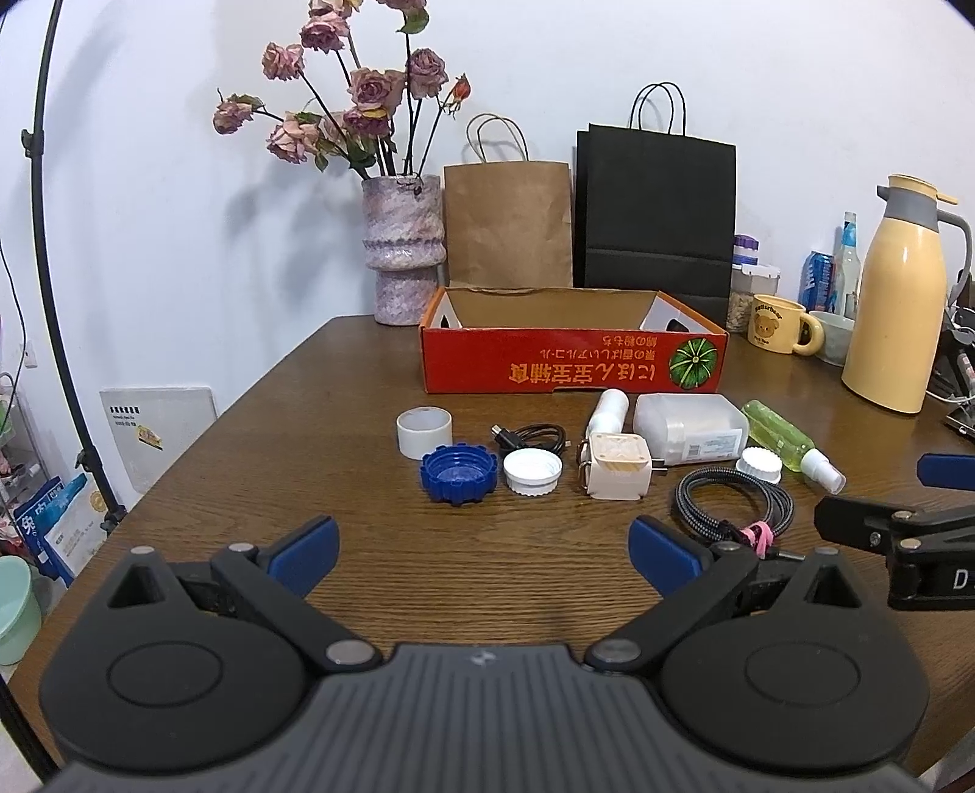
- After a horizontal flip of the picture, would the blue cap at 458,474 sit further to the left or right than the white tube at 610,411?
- Right
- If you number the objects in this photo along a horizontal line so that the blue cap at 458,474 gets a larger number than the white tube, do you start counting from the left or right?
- Right
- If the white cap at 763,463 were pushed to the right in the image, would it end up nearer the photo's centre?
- No
